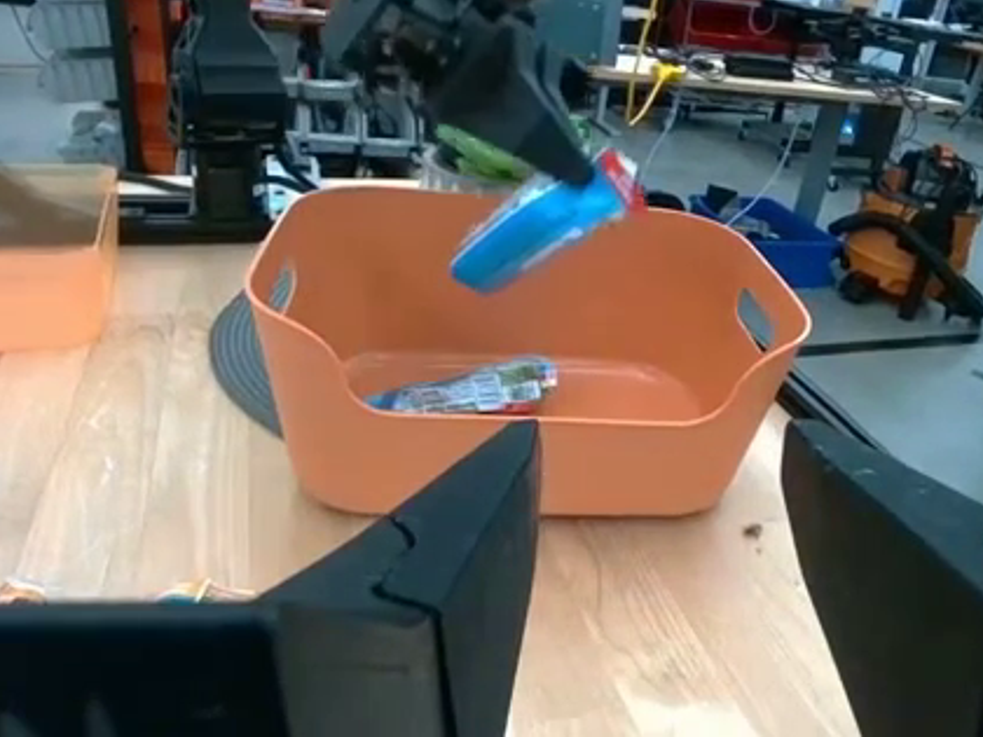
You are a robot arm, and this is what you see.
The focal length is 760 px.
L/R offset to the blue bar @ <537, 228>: Left 37 mm.
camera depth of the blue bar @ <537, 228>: 346 mm.
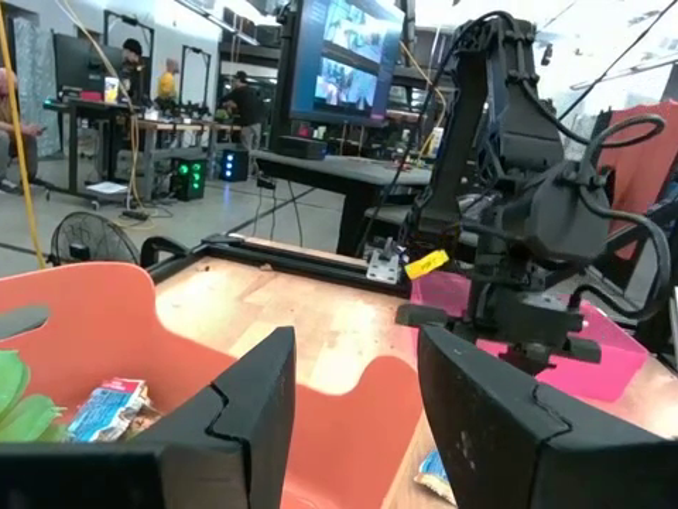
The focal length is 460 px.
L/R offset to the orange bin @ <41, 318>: Left 216 mm.
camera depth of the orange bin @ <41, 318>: 345 mm.
